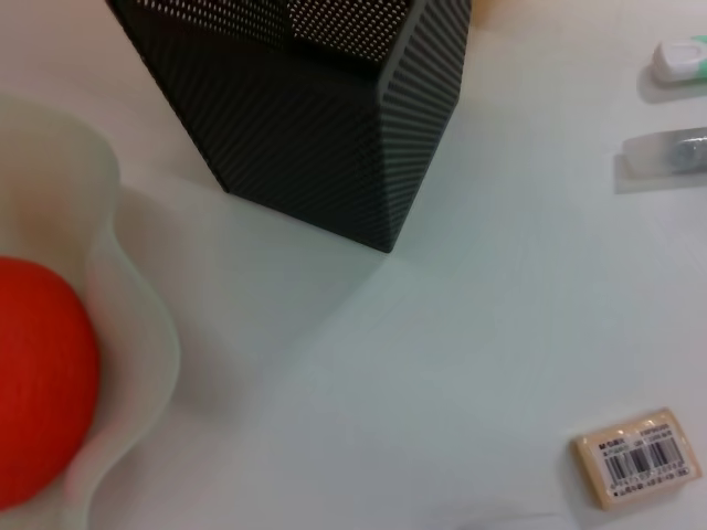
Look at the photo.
Q: Checking: how far is the eraser at (640, 458) from my camera right now (mm)? Reply in plain English.
A: The camera sees the eraser at (640, 458) at a depth of 211mm.
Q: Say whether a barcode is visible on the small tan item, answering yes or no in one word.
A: Yes
Q: If you measured from the camera, how much farther would the spot at pixel (605, 160) be than the spot at pixel (610, 452) (mm)? Reply in plain English.
A: Taking the spot at pixel (610, 452) as the reference, the spot at pixel (605, 160) is farther away by 39mm.
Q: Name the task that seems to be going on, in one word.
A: Tidying
Q: So how far away from us is the spot at pixel (155, 28) in this picture (mm)? Reply in plain English.
A: The distance from the camera to the spot at pixel (155, 28) is 157mm.
Q: Estimate depth: the spot at pixel (156, 455). (Unit: mm) Reply in plain English.
A: In camera coordinates, the spot at pixel (156, 455) has a depth of 231mm.
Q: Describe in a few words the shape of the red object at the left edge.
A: Rounded, like a ball
